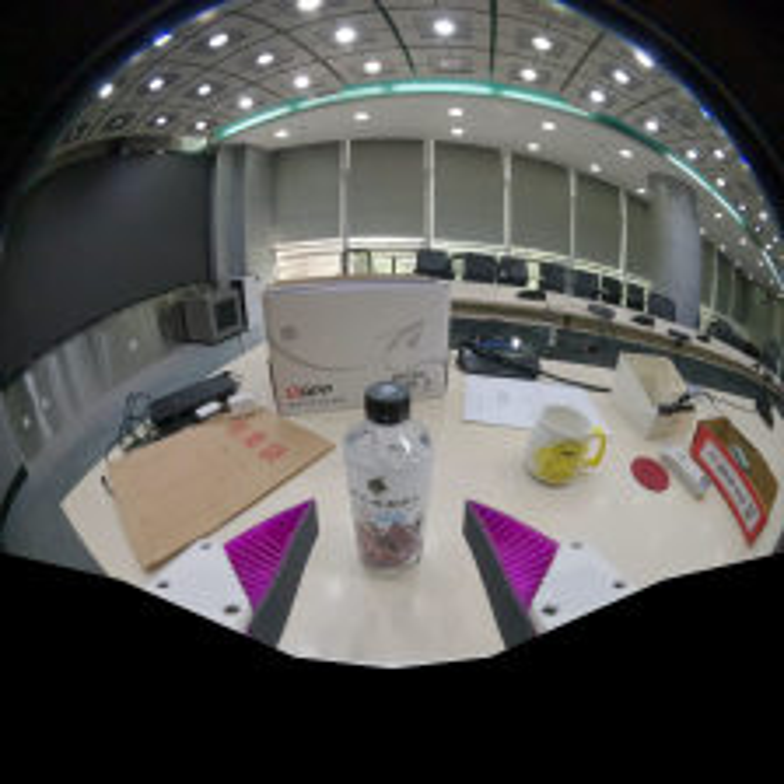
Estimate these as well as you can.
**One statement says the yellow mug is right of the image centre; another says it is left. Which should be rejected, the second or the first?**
The second.

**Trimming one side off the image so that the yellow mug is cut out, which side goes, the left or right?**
Right.

